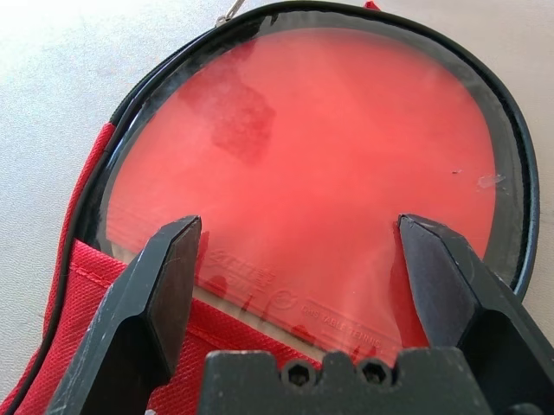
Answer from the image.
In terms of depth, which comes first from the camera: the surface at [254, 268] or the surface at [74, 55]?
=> the surface at [254, 268]
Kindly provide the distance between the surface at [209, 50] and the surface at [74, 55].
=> 3.3 in
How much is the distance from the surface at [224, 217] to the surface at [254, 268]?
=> 1.0 in
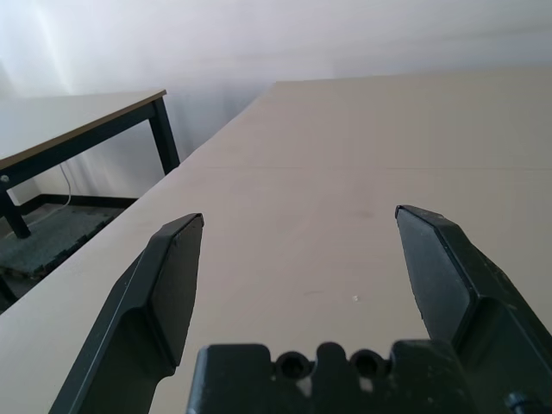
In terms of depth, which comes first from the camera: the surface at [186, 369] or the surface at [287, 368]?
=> the surface at [287, 368]
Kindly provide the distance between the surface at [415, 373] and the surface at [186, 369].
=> 7.1 in
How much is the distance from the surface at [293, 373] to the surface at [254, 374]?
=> 0.3 in
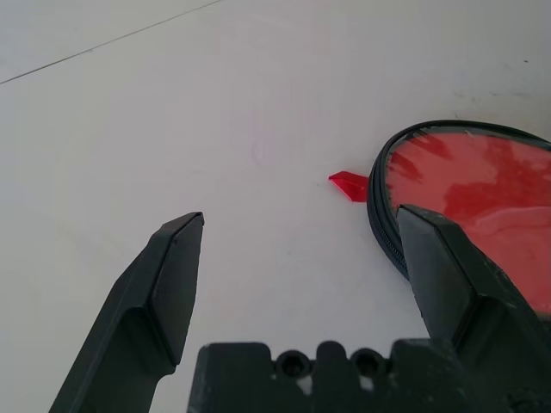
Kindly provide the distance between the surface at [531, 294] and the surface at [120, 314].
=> 9.2 in
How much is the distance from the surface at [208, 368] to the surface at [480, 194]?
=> 10.3 in
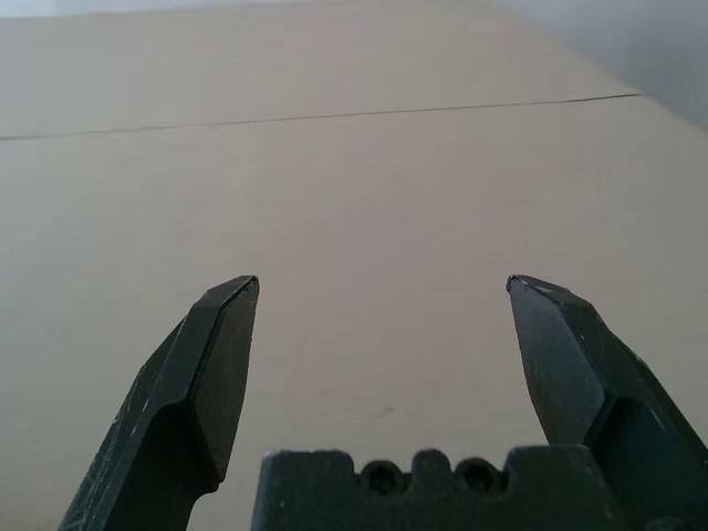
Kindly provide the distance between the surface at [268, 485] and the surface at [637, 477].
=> 2.5 in
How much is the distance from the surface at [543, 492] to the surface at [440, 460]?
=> 0.6 in
